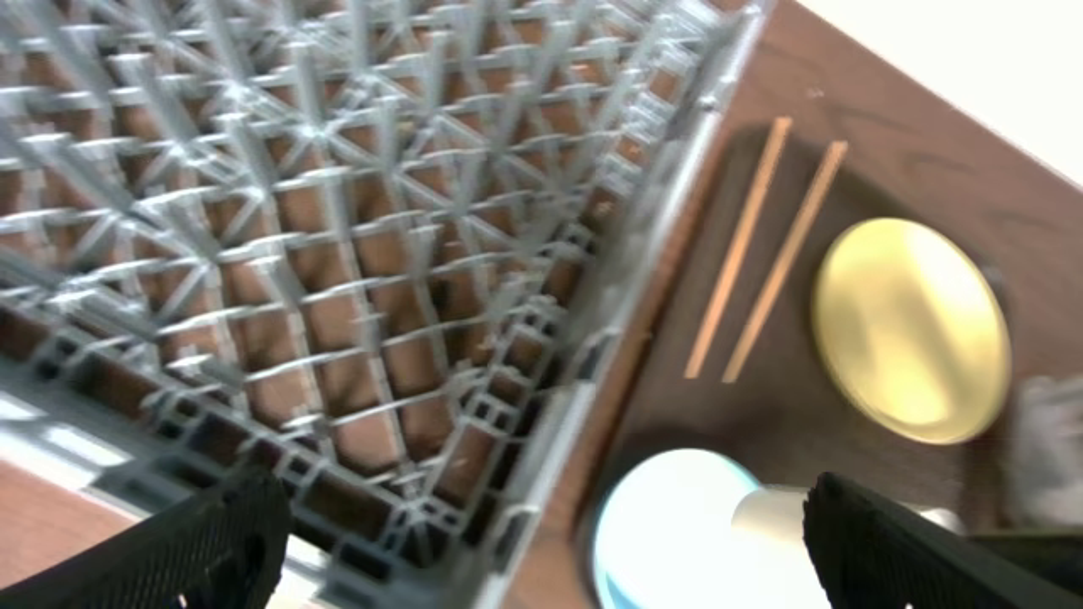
**Question:** how wide the yellow plate at (x=907, y=318) is (cm)?
**Answer:** ~19.0 centimeters

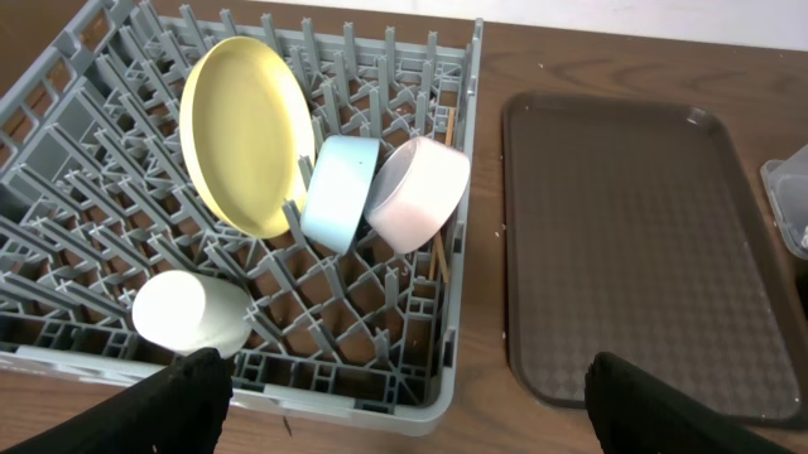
**Question:** how wide the light-blue bowl at (x=349, y=153) is (cm)?
**Answer:** ~5.0 centimeters

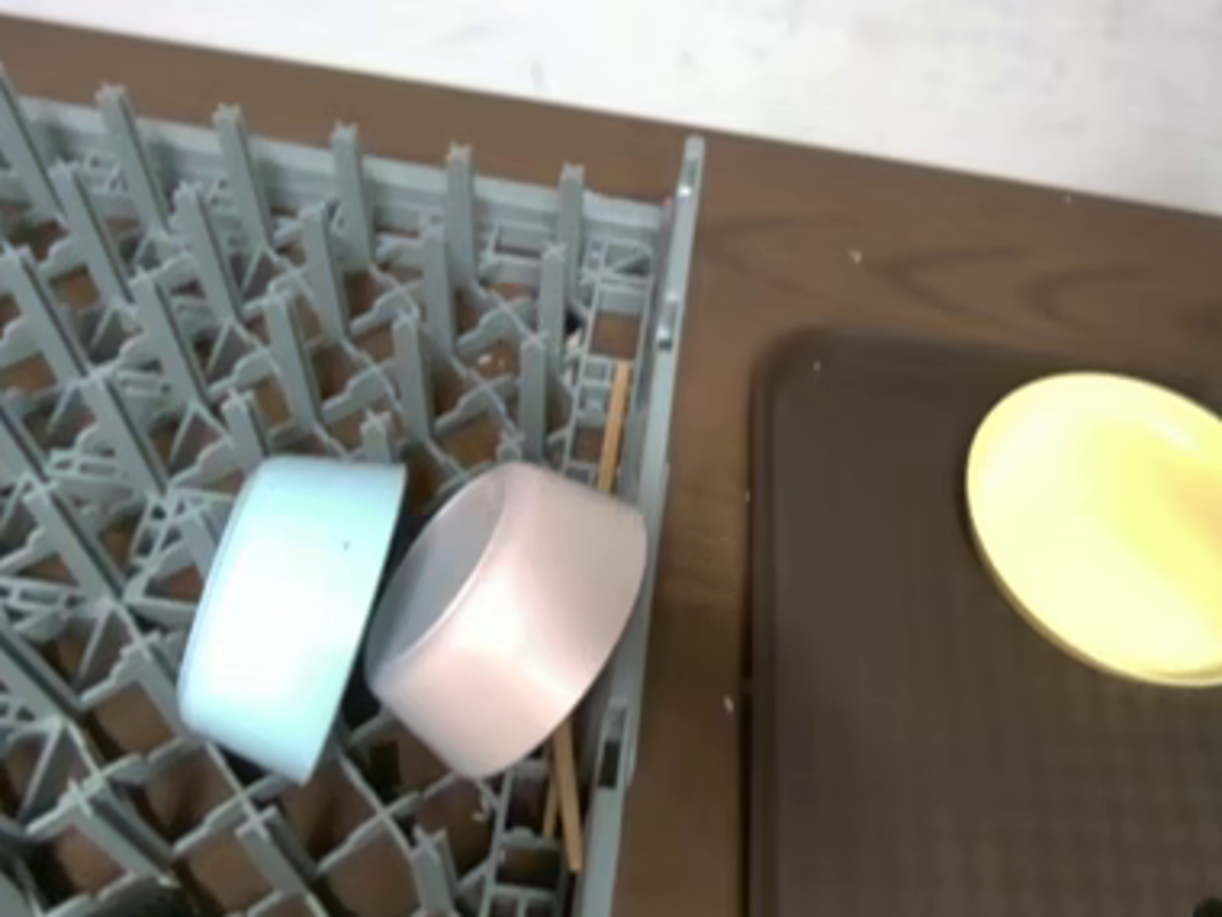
**Question:** how wide the white bowl at (x=294, y=574) is (cm)?
**Answer:** ~5.0 centimeters

